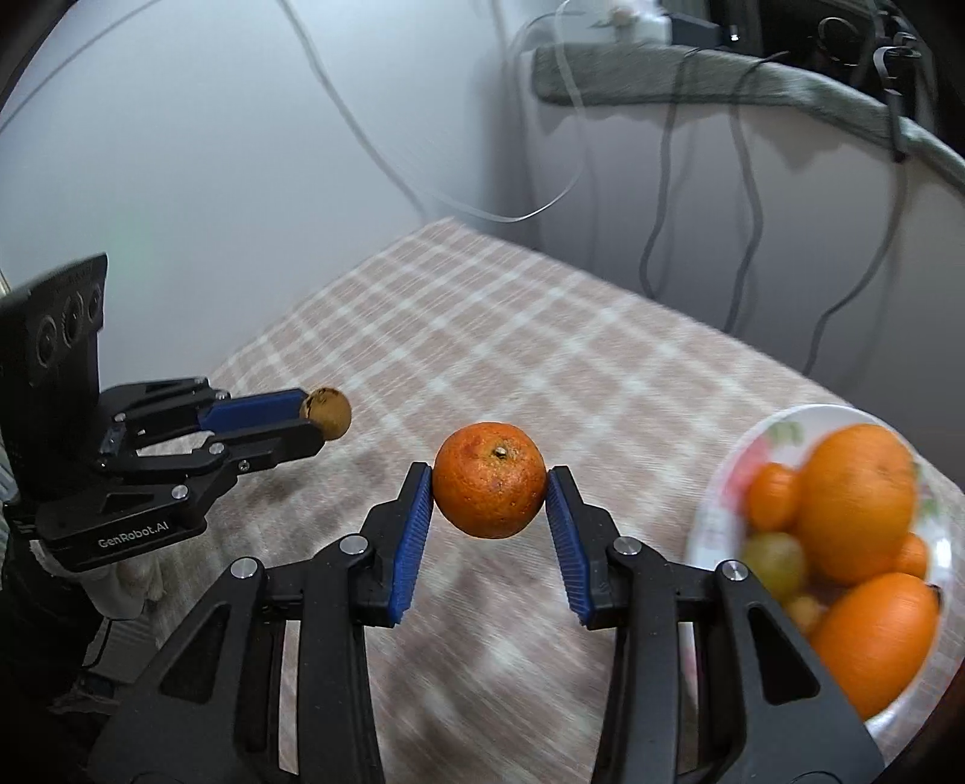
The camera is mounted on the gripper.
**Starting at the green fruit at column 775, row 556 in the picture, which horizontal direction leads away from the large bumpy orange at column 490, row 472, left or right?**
Right

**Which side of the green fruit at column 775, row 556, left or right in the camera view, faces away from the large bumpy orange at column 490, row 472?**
Right

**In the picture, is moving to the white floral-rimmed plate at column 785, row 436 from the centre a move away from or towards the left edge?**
Away from

